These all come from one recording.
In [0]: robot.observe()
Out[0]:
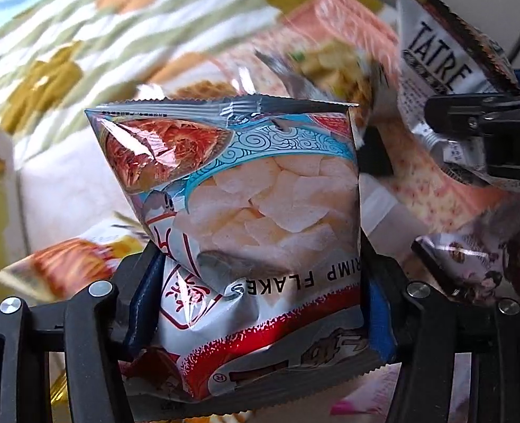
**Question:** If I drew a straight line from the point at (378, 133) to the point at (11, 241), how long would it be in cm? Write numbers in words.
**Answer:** thirty-six centimetres

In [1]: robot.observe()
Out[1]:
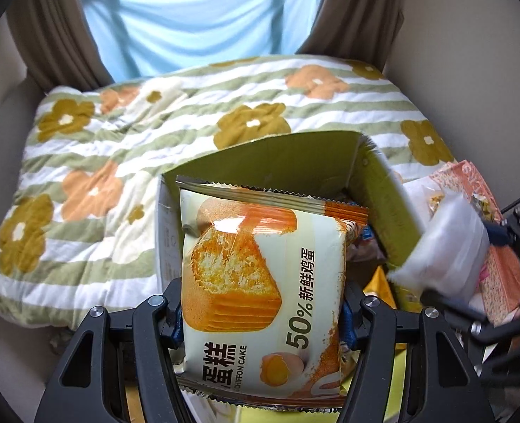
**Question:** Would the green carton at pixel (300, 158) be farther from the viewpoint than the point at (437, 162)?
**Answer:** no

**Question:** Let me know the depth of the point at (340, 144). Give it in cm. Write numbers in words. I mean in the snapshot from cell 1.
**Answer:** twenty-five centimetres

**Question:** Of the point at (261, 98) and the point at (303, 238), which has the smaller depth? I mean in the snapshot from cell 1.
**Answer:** the point at (303, 238)

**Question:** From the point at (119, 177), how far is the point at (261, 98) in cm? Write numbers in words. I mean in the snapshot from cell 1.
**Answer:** fifty-eight centimetres

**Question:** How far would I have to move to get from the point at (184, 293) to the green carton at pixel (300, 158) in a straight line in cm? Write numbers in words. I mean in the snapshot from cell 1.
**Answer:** twenty-three centimetres

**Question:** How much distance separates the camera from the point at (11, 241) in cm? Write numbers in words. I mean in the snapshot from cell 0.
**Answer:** twenty-four centimetres

